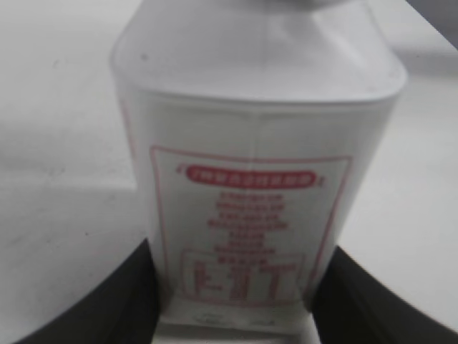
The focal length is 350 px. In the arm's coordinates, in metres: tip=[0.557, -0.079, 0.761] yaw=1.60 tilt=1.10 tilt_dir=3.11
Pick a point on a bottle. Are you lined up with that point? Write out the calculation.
Bottle: at (250, 143)
Where the gripper would land if lowered straight down: (234, 268)
Offset right in the image ≈ -0.005 m (as if seen from straight overhead; perspective puts the point's pixel right of the landing spot)
Offset up in the image ≈ -0.005 m (as if seen from straight overhead; perspective puts the point's pixel above the landing spot)
Image right, in the arm's axes = (cos(yaw), sin(yaw)) = (cos(1.60), sin(1.60)) = (-0.029, 1.000)
Image up, in the arm's axes = (-sin(yaw), cos(yaw)) = (-1.000, -0.029)
Move = offset right × image right + offset up × image up = -0.005 × (-0.029, 1.000) + (-0.005) × (-1.000, -0.029) = (0.005, -0.005) m
Target = tip + move = (0.557, -0.079) + (0.005, -0.005) = (0.562, -0.084) m
Distance to move = √(0.005² + (-0.005)²) = 0.007 m
Lined up (within 0.02 m)? 0.007 < 0.02, so yes
